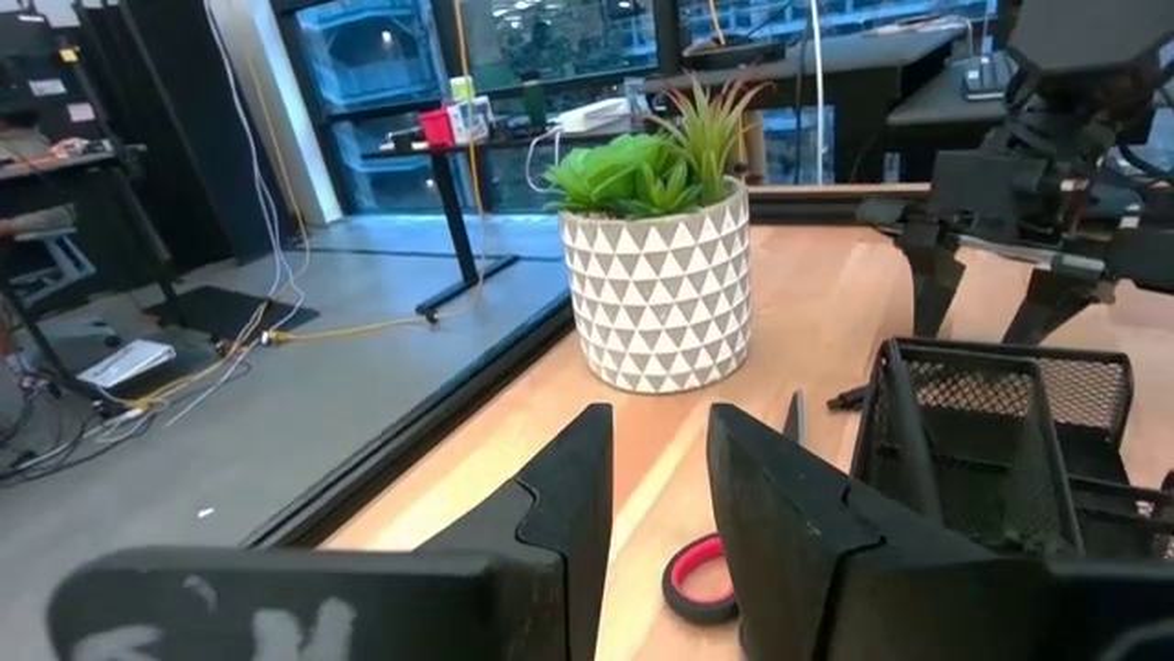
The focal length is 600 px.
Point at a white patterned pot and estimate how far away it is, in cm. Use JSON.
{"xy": [657, 267], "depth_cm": 36.6}
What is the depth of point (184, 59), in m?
3.56
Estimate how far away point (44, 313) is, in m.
3.19
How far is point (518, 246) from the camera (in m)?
3.48
